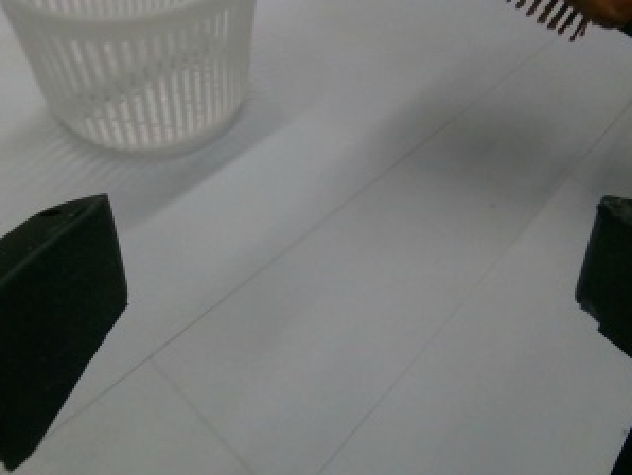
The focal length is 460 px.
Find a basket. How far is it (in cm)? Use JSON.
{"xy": [138, 62], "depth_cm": 21.9}
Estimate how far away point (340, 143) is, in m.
0.316
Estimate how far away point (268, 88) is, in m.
0.330
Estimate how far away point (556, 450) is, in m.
0.234
